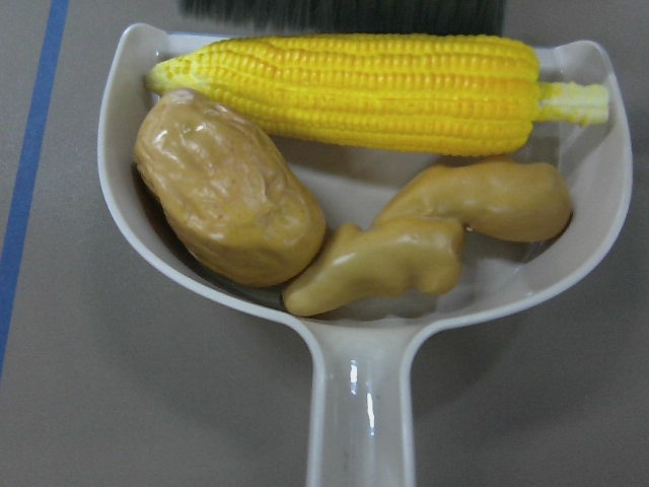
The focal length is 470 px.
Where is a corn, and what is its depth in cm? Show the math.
Location: (456, 95)
Opposite edges: (151, 90), (606, 98)
Size in the image = sqrt((606 - 151)^2 + (98 - 90)^2) = 455 px
True size: about 21.1 cm
Distance from the camera = focal length * true size / size in the image = 470 * 21.1 / 455 = 21.8 cm
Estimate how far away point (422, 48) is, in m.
0.204
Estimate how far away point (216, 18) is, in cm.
26.3
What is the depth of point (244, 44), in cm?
21.6
